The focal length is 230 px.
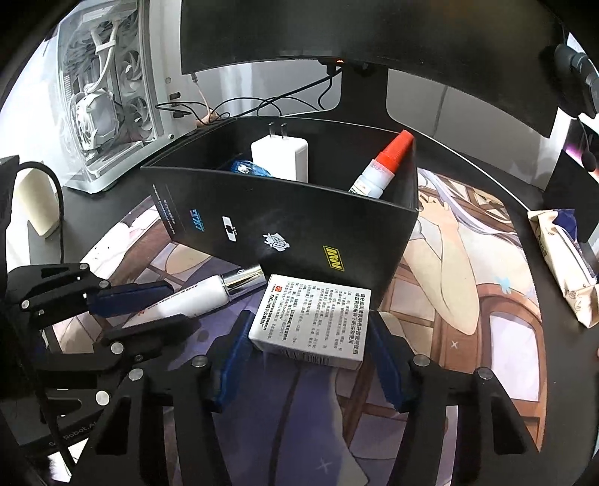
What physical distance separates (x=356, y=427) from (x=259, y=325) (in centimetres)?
7.1

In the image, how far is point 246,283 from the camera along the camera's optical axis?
0.425ft

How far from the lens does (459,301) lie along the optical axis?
13.6cm

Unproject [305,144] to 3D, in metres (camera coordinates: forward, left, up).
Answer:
(0.174, 0.004, 0.096)

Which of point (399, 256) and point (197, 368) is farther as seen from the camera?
point (399, 256)

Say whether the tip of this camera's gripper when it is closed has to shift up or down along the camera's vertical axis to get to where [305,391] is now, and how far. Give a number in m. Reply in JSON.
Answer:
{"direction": "down", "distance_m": 0.029}

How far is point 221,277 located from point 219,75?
2.162 feet

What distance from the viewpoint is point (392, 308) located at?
134 millimetres

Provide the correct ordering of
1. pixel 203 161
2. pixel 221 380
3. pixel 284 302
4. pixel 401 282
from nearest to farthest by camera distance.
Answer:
pixel 221 380, pixel 284 302, pixel 401 282, pixel 203 161

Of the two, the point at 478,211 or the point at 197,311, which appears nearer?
the point at 197,311

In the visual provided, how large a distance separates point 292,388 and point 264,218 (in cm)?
8.6

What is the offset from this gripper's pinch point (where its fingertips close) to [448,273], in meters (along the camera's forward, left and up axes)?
(0.023, -0.104, 0.027)

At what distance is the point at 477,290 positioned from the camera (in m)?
0.14

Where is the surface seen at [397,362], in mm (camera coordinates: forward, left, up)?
(76, -33, -39)

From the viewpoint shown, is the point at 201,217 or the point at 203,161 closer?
the point at 201,217

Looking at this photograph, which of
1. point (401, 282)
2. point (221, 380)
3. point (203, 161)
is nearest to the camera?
point (221, 380)

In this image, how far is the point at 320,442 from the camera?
8.4 cm

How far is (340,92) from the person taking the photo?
383 millimetres

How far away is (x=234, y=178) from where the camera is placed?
9.9 centimetres

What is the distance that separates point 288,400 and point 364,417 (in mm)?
39

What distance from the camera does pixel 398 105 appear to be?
359 mm

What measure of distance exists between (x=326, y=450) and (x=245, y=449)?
3.9 cm

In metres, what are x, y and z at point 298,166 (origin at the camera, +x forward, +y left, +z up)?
(0.179, 0.009, 0.077)

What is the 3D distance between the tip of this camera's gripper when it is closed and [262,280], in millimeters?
38

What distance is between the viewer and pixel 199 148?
0.16m

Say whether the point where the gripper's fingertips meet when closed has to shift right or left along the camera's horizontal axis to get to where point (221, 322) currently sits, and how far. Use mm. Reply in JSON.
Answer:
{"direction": "left", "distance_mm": 54}
